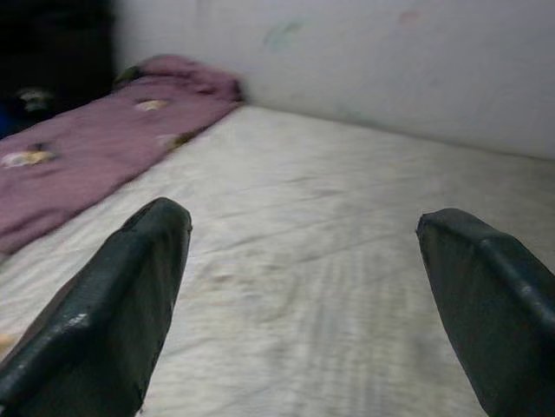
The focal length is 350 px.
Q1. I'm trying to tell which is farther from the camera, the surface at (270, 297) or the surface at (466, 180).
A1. surface at (466, 180)

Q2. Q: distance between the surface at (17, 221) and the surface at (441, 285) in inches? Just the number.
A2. 29.3

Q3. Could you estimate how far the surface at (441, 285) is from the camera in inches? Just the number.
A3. 3.6

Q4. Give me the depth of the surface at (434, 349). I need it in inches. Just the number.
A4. 20.2

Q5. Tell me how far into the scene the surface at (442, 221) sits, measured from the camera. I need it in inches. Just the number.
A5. 3.6

